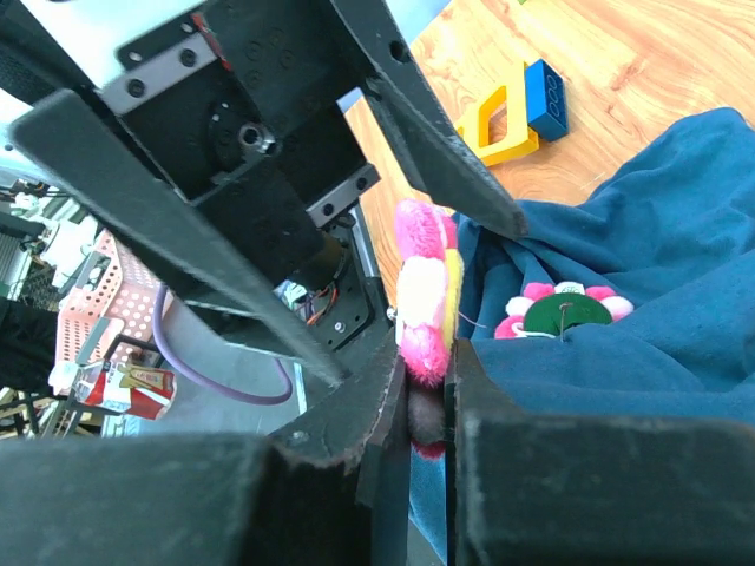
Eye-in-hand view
(1) If I poke the blue brick at x=546, y=89 on its left side, will it slide toward the centre of the photo?
Solution: No
(2) Poking the yellow block at x=518, y=144 so it moves away from the image's vertical centre line: left or right side?
Solution: Left
(3) Suppose the image is mirrored across its horizontal midline. Is the garment at x=695, y=229 then left or right of centre?
Solution: Right
(4) To group a napkin with the garment at x=695, y=229, which side of the photo, left or right, should it be placed on?
Solution: Right
